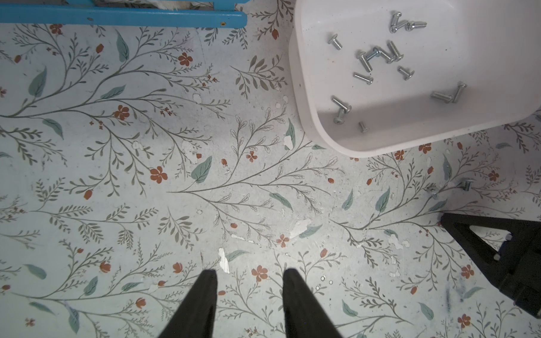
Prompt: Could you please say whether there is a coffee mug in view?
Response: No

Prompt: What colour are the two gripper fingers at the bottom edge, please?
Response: Black

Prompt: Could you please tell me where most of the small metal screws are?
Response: In the white container

Prompt: Work out how far point (262,220) is from the camera's viewpoint.
Response: 24.2 cm or so.

Prompt: Depth check: which is nearer the camera, the box @ (303,81) or point (486,140)?
Response: The box @ (303,81) is closest.

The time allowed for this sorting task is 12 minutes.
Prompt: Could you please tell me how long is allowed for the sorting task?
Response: 12 minutes

Prompt: If you measured straight from the box @ (303,81) to point (486,140) with a ruler, what would you get?
Response: Just about 27.3 cm.

